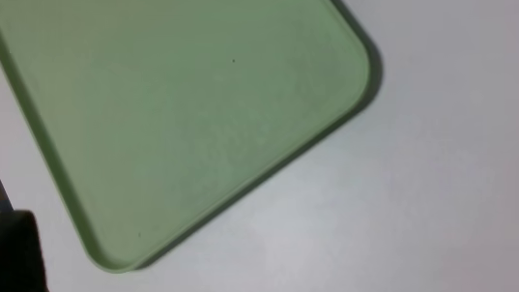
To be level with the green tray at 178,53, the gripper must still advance 34.1 cm.
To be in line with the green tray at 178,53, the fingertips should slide 6.8 cm to the left.
